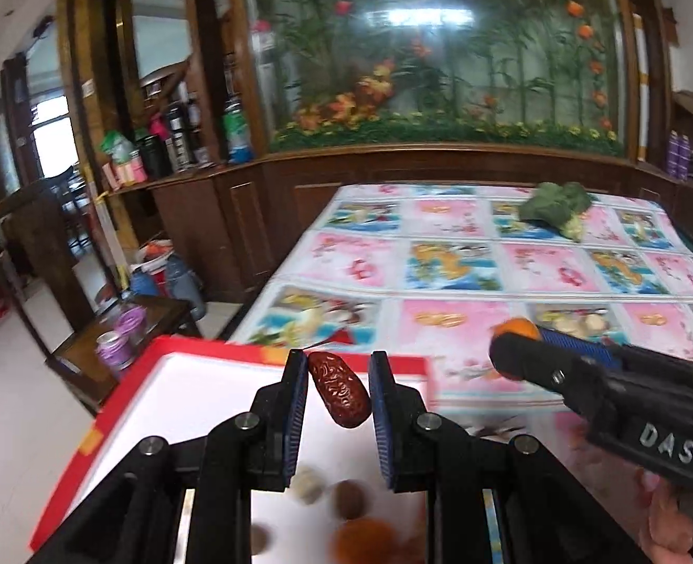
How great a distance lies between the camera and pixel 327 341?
31.9cm

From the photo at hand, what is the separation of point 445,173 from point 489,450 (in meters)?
1.323

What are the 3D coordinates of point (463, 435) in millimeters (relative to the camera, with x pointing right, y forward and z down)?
(30, 73, 40)

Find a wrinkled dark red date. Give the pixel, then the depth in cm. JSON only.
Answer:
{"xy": [339, 395], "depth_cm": 11.0}

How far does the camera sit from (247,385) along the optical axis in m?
0.263

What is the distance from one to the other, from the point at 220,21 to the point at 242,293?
147.2 centimetres

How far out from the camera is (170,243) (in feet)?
5.360

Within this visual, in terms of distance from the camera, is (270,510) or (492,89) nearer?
(270,510)

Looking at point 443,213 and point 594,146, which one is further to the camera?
point 594,146

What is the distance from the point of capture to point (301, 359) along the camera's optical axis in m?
0.114

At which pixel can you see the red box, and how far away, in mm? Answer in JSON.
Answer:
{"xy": [216, 354], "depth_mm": 281}

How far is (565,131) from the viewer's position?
108.8 cm

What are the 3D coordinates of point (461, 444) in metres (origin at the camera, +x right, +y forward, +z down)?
(0.029, 0.070, 0.040)

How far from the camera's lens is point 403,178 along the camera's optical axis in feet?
4.254

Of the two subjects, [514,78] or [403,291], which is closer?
[403,291]

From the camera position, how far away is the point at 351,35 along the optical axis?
1070 mm

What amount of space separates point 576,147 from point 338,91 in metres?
1.095

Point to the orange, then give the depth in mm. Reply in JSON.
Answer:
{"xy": [518, 327], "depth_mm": 141}

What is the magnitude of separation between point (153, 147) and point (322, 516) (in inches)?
67.08

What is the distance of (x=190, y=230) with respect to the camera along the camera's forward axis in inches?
59.22
